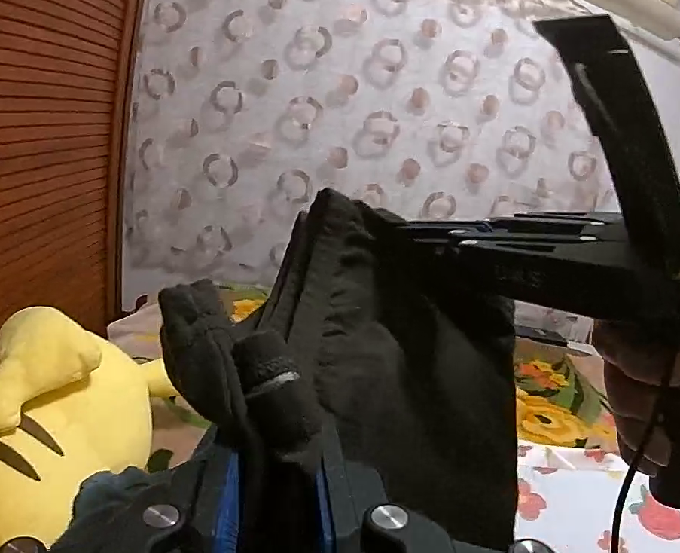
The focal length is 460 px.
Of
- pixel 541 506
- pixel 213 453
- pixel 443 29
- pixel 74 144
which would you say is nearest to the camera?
pixel 213 453

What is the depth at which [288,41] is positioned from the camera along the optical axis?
5.776 feet

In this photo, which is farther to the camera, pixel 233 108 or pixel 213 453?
pixel 233 108

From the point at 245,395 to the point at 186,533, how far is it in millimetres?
34

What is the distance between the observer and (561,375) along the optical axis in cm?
122.7

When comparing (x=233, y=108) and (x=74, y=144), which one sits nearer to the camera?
(x=74, y=144)

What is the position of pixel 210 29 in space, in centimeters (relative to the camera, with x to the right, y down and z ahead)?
(-51.0, -106.0, 173.0)

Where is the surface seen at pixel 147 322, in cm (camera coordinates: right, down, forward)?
(-42.7, 9.9, 97.2)

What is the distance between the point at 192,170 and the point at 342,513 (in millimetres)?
1995

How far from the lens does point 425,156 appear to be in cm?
191.0

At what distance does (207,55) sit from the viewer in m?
1.762

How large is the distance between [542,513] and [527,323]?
6.020ft

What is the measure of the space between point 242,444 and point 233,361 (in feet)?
0.061

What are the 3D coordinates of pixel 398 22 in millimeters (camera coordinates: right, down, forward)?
(275, -1069, 1750)

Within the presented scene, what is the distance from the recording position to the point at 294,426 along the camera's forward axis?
94 mm

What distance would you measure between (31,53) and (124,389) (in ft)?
1.788

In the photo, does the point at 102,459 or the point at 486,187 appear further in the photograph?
the point at 486,187

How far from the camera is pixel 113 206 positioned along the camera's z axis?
0.986m

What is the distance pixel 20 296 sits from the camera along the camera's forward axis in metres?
0.644

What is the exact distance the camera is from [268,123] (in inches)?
72.97

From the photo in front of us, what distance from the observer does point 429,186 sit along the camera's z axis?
76.44 inches

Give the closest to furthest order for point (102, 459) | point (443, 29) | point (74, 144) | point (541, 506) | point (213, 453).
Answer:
point (213, 453) < point (541, 506) < point (102, 459) < point (74, 144) < point (443, 29)

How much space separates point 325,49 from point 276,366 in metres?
1.935
